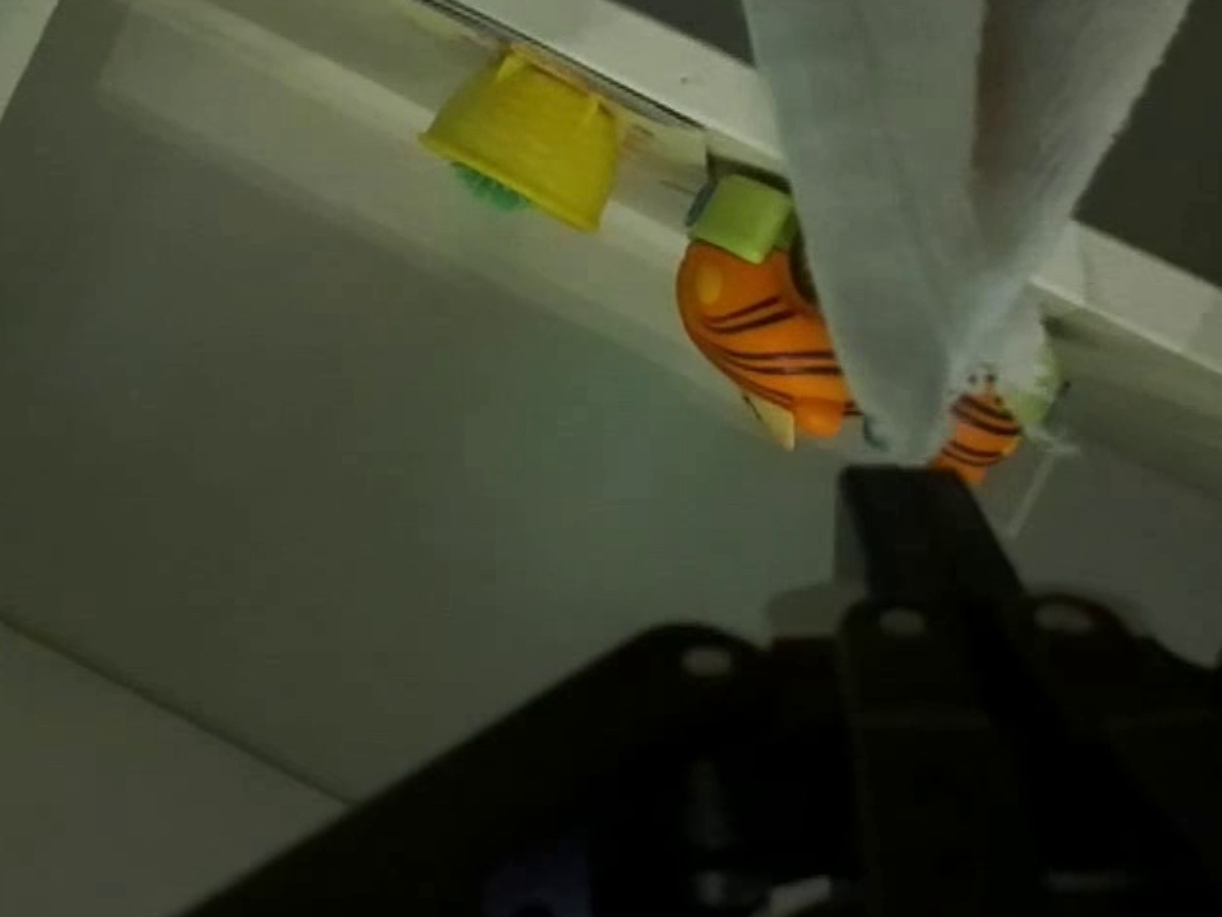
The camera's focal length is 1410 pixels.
Were the wrist camera rolled upside down about its lens axis, would the orange toy @ (746, 310) show up to the right or left of the yellow cup @ (529, 137)?
=> Left
If the camera image is displayed rotated a half-turn, which side, right or left, would the orange toy @ (746, 310) be on relative to the yellow cup @ (529, 137)?
=> Left
To crop the orange toy @ (746, 310) out of the photo while keeping the yellow cup @ (529, 137), which edge should you trim from: top or bottom?
=> Bottom
